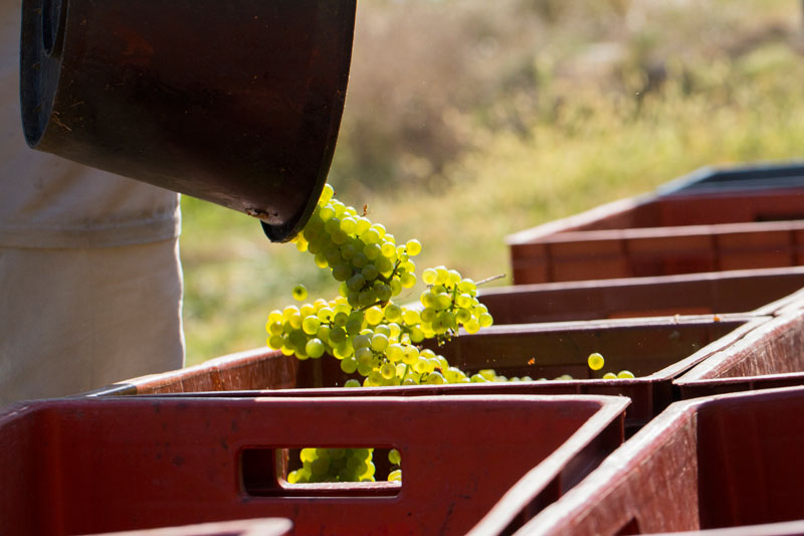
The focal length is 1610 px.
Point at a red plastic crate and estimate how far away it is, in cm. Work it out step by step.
Location: (492, 350)
Endpoints: (95, 395), (764, 320)
Apparent span = √((764 - 95)² + (395 - 320)²) = 673 px
Physical span ≈ 55.0 cm
Depth = focal length × physical span / apparent span = 1610 × 55.0 / 673 = 131.6 cm
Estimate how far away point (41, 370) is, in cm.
141.5
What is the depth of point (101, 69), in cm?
103.3
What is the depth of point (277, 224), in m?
1.13
